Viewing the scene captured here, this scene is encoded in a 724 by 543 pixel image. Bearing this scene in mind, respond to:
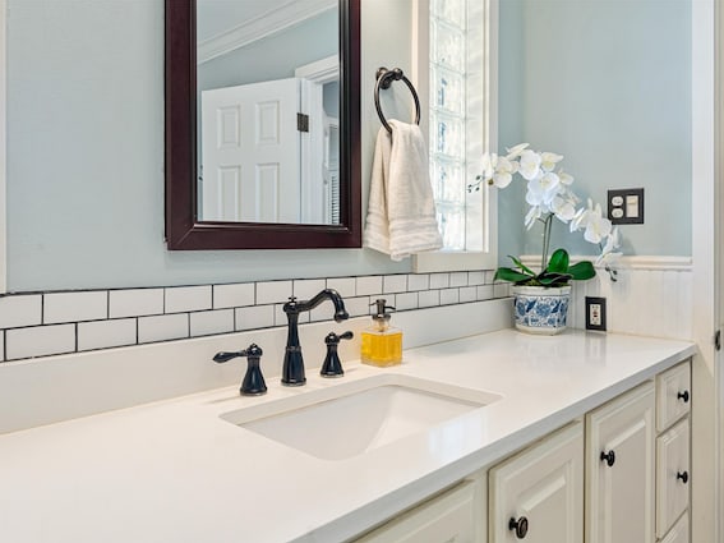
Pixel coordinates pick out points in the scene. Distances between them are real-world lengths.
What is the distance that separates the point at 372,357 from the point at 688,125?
3.97 feet

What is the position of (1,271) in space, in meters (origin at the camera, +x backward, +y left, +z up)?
(-0.84, 0.54, 0.00)

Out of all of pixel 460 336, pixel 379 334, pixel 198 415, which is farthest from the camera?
pixel 460 336

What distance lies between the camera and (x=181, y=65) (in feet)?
3.47

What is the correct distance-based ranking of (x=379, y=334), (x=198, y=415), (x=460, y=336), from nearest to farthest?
1. (x=198, y=415)
2. (x=379, y=334)
3. (x=460, y=336)

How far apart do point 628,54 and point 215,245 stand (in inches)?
58.6

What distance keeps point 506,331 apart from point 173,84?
50.1 inches

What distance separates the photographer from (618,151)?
178cm

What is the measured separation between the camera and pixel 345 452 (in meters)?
1.12

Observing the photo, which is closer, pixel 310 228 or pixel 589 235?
pixel 310 228

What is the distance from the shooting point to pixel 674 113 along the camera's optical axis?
1.67 meters

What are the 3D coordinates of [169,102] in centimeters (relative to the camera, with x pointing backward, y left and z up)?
(-104, 36, 32)

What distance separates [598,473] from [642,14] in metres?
1.45

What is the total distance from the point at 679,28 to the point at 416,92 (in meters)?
0.86

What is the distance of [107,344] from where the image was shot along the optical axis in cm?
96

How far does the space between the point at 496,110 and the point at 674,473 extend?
1233 millimetres

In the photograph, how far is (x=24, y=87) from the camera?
88cm

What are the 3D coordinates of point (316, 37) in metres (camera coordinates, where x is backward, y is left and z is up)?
(-1.35, 0.11, 0.57)

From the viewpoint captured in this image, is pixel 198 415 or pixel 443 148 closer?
pixel 198 415

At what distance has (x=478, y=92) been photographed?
1.83 m

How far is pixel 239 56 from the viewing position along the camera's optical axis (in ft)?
3.90

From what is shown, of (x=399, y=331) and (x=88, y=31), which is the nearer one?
(x=88, y=31)

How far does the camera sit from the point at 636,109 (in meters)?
1.75
